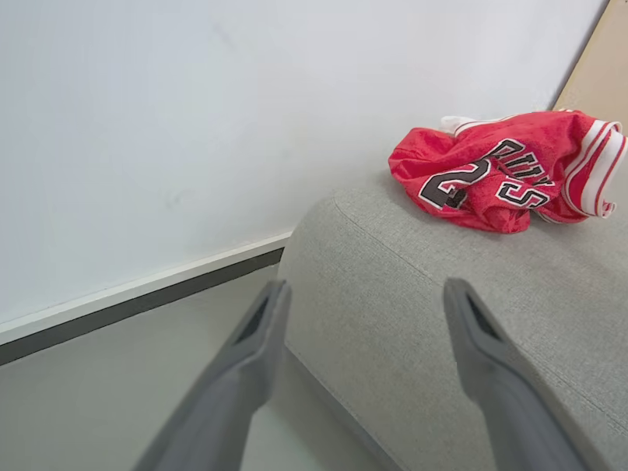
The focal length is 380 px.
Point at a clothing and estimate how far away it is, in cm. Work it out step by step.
Pixel: (513, 170)
Edge pixels: (396, 180), (616, 167)
Apparent size = √((616 − 396)² + (180 − 167)²) = 220 px
Physical size ≈ 21.7 cm
Depth = focal length × physical size / apparent size = 380 × 21.7 / 220 = 37.5 cm
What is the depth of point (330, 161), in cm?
75.8
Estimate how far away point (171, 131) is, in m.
0.498
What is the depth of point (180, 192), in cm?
56.0
